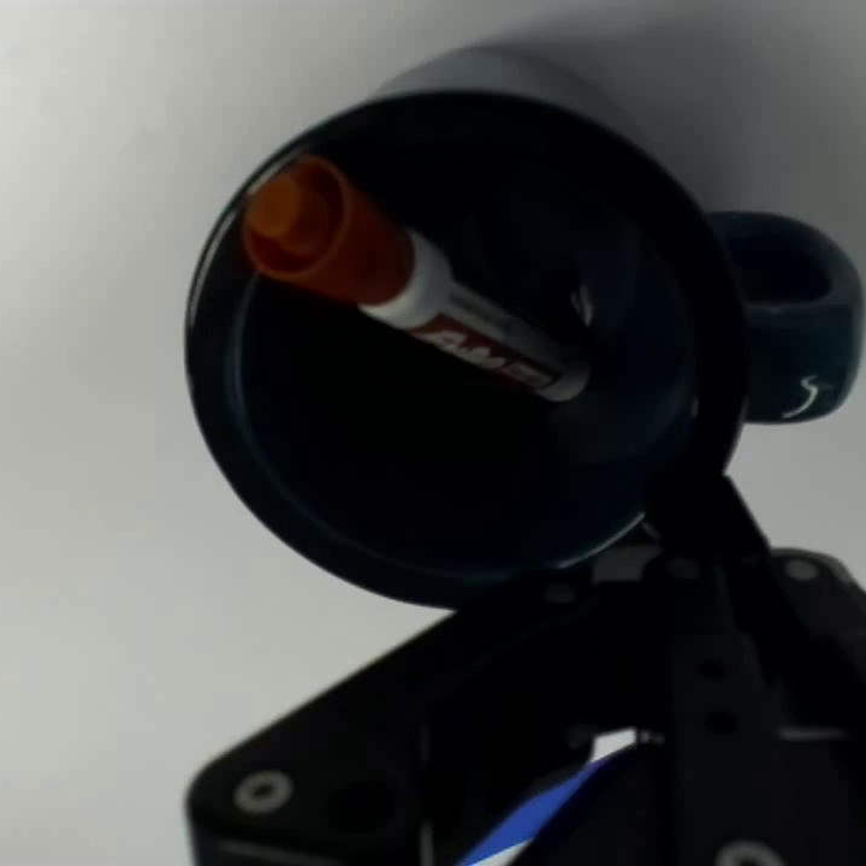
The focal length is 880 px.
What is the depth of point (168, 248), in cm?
24.1
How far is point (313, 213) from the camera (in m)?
0.128
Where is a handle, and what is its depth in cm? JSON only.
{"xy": [795, 272], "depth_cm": 19.0}
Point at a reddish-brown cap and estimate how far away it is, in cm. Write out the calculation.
Position in the image: (325, 244)
Edges: (262, 185), (385, 301)
Apparent span = sqrt((385 - 262)^2 + (301 - 185)^2) = 169 px
Real span ≈ 2.7 cm
Distance from the camera = focal length * real span / apparent span = 880 * 2.7 / 169 = 14.1 cm
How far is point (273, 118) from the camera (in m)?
0.223
